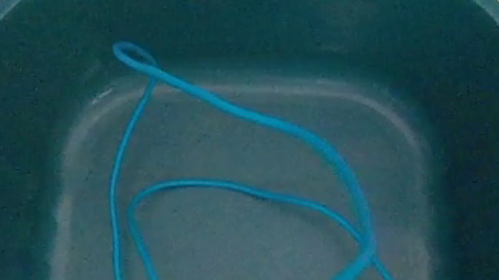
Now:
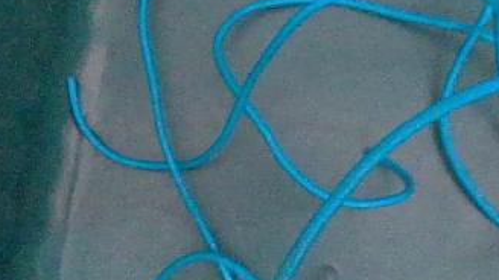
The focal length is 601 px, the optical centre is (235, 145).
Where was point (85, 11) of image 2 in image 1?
[49, 210]
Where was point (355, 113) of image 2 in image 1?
[244, 257]
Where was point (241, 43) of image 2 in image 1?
[159, 218]
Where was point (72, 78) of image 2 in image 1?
[42, 258]
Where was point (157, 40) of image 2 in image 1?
[101, 223]
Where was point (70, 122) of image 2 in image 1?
out of view
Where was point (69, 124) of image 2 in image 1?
out of view
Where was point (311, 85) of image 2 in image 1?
[211, 242]
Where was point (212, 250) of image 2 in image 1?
out of view
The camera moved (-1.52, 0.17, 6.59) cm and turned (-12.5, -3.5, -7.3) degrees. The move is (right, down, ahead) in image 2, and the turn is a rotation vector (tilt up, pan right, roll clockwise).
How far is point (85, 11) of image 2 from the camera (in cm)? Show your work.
Match in image 1: (49, 210)
Lens distortion: small
With the camera's turn undone = (49, 210) rotated by (12.5, 3.5, 7.3) degrees = (90, 57)
Parallax in y = 57 - 11 = 46 px
Pixels from centre = 57 - 145 = -88 px
Depth = (focal length * move down - pixels from centre * move ahead) / parallax = (601 * 0.17 - (-88) * 6.59) / 46 = (102.17 - (-579.92)) / 46 = 682.09 / 46 = 14.8 cm
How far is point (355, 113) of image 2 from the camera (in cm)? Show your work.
Match in image 1: (244, 257)
Lens distortion: small
With the camera's turn undone = (244, 257) rotated by (12.5, 3.5, 7.3) degrees = (275, 128)
Parallax in x = 275 - 355 = -80 px
Pixels from centre = 275 - 235 = 40 px
Depth = (focal length * move right - pixels from centre * move ahead) / parallax = (601 * (-1.52) - 40 * 6.59) / (-80) = (-913.52 - 263.6) / (-80) = -1177.12 / (-80) = 14.7 cm
